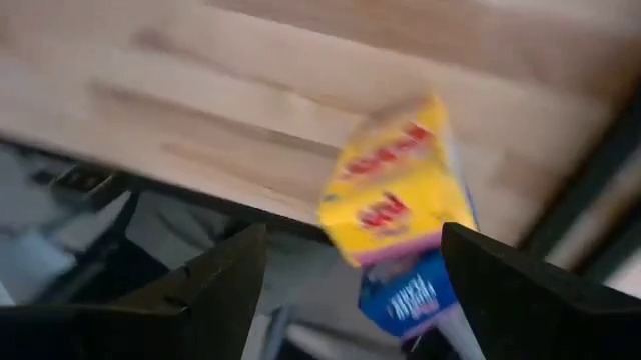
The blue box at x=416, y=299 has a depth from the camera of 17.9 centimeters.
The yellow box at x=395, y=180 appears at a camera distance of 15.2 centimeters.
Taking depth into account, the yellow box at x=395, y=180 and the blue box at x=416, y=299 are 7.3 centimeters apart.
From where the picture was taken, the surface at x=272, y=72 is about 25.9 centimeters away.
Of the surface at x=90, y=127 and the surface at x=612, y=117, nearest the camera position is the surface at x=612, y=117.
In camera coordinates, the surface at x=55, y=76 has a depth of 31.2 centimeters.
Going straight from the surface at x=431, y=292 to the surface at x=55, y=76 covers 38.4 centimeters.
